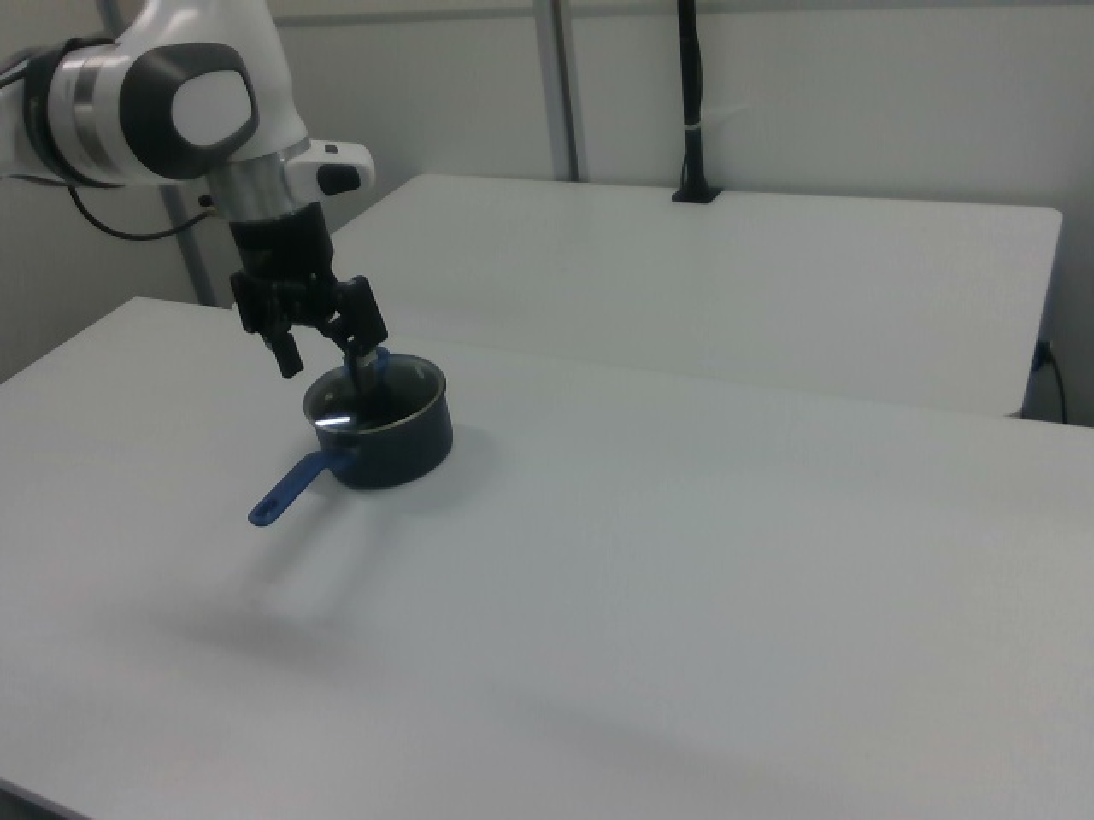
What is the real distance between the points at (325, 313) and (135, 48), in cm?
25.7
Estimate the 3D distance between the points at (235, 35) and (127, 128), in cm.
11.7
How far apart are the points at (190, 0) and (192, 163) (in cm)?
11.6
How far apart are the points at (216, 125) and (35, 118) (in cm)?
12.6
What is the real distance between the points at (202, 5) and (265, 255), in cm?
19.2
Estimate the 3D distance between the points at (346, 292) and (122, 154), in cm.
20.3
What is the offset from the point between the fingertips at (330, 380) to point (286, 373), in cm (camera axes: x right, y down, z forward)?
-4.3, -0.7, 1.3
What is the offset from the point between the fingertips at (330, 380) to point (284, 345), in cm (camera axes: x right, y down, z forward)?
-4.3, -3.1, 0.7
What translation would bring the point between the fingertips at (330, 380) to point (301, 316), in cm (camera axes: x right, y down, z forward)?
-1.5, -5.3, -4.5
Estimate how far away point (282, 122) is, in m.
0.796
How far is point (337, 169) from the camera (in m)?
0.817
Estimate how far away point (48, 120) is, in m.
0.715
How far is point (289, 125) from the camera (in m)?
0.802
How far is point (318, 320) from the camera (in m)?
0.870
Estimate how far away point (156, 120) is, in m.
0.689
